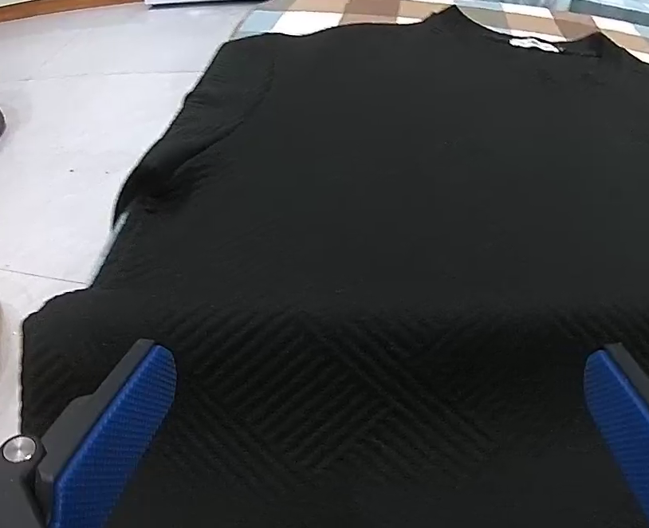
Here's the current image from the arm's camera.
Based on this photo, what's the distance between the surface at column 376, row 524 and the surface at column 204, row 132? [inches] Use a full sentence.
distance from the surface at column 376, row 524 to the surface at column 204, row 132 is roughly 13.3 inches
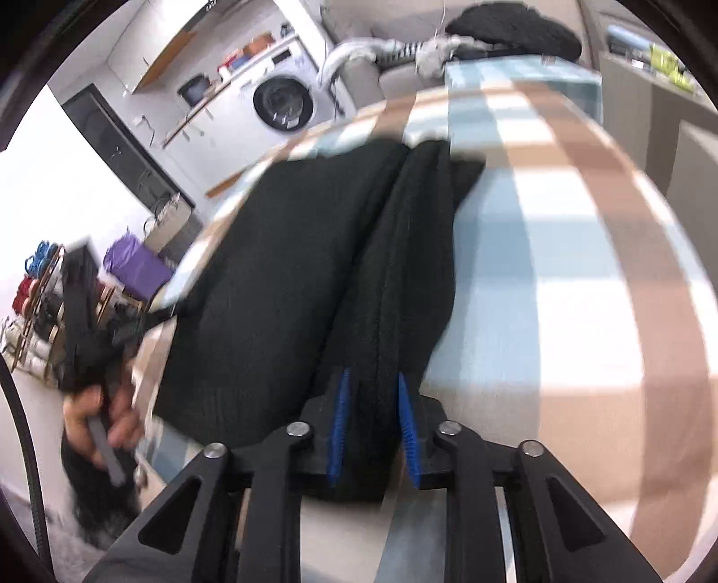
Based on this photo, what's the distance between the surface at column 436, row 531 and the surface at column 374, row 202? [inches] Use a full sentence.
distance from the surface at column 436, row 531 to the surface at column 374, row 202 is roughly 8.1 inches
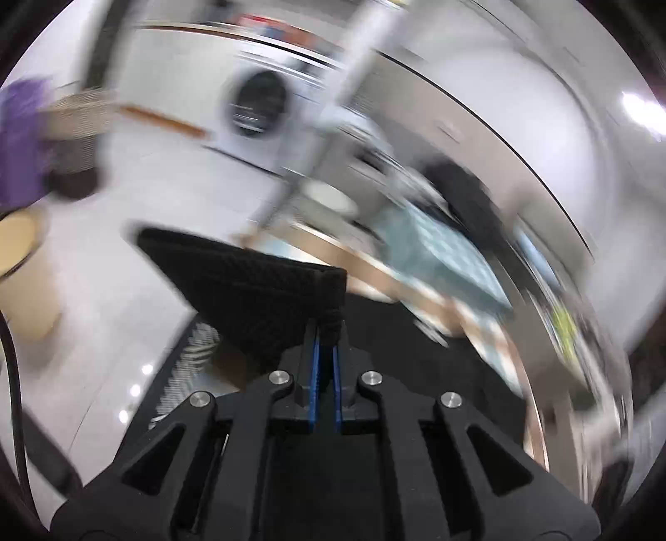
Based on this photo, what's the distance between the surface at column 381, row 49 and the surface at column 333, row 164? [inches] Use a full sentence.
distance from the surface at column 381, row 49 to the surface at column 333, row 164 is roughly 48.7 inches
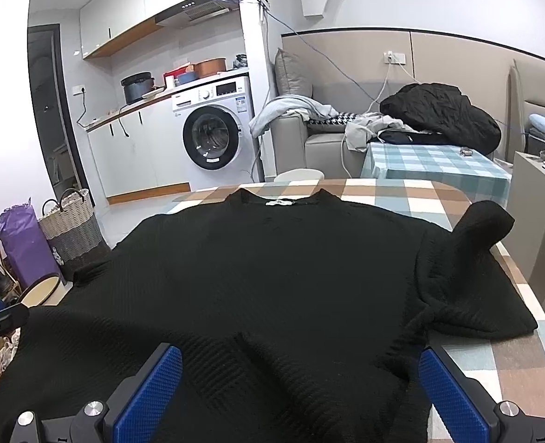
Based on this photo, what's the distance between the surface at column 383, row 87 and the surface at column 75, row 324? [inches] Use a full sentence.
distance from the surface at column 383, row 87 to the surface at column 75, row 324 is roughly 99.2 inches
